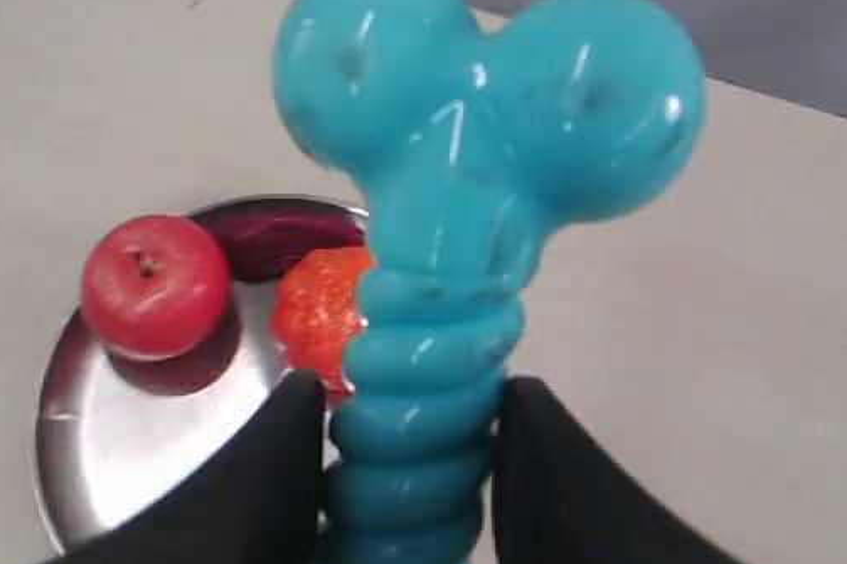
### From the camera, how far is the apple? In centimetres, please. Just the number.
44.6

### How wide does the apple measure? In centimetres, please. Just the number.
7.9

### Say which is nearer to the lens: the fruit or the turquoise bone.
turquoise bone

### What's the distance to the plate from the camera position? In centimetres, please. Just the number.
47.8

